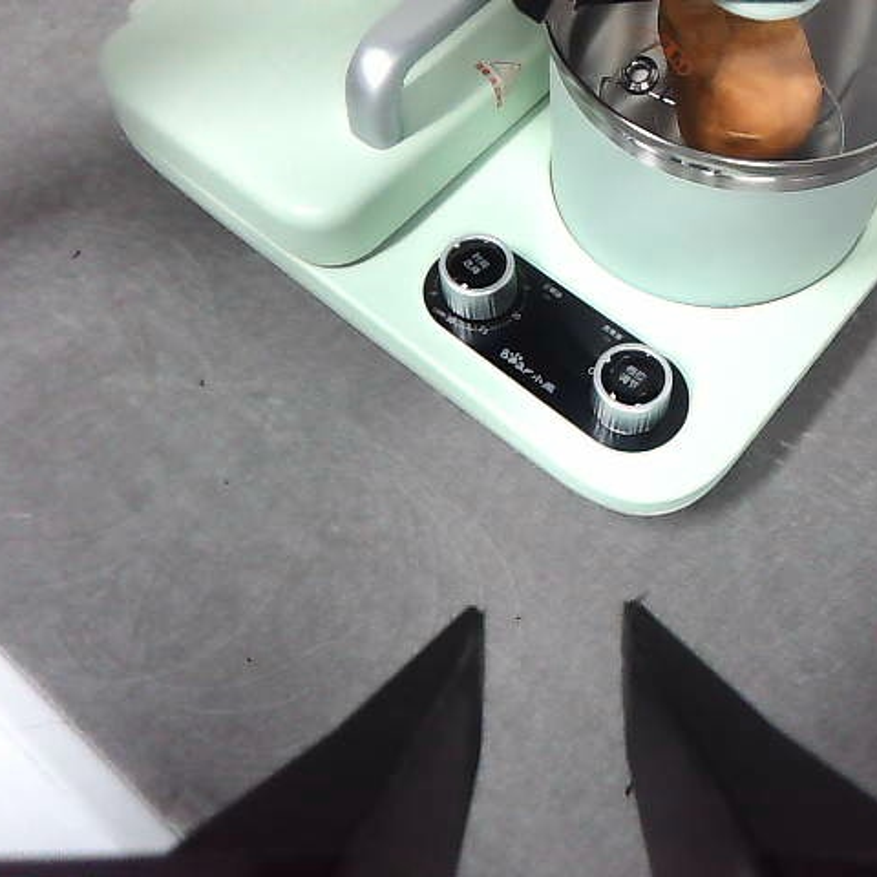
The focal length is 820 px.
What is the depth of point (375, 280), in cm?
37.5
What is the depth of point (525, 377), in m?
0.354
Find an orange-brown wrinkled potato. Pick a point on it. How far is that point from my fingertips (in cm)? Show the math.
Where the fingertips would meet: at (556, 633), depth: about 12.3 cm
Orange-brown wrinkled potato: at (744, 73), depth: about 32.1 cm
Ahead = object depth - fingertip depth = 32.1 - 12.3 = 19.8 cm
Right of the fingertips: about 7.4 cm
Down from the fingertips: about -17.0 cm
Straight-line distance = sqrt(ahead^2 + right^2 + down^2) = sqrt(19.8^2 + 7.4^2 + (-17.0)^2) = 27.1 cm
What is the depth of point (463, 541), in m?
0.383
